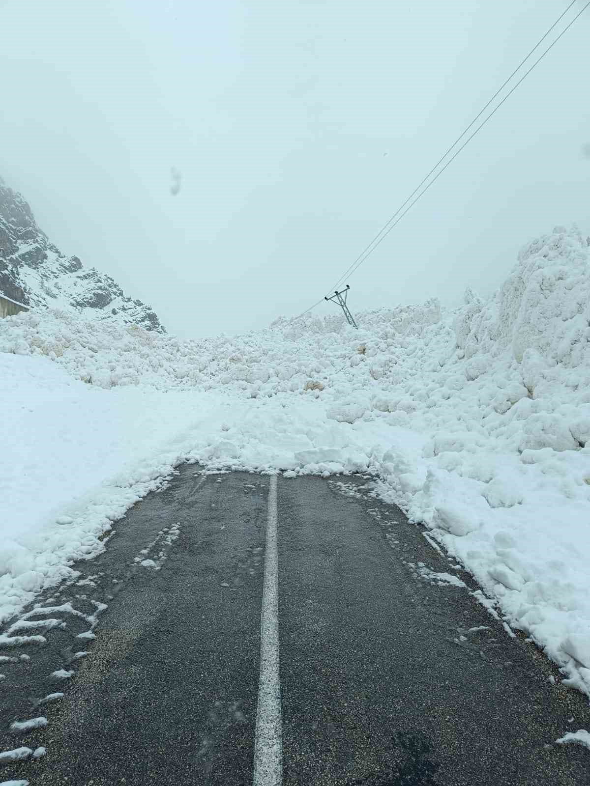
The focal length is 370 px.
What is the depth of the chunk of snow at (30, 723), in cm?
251.2
